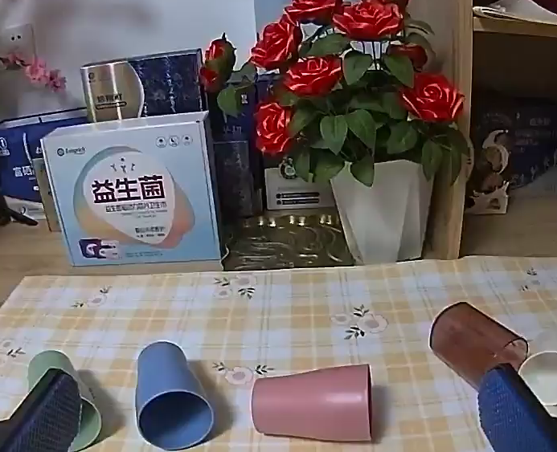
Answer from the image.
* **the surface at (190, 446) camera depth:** 0.428 m.
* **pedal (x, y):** No pedal in this image.
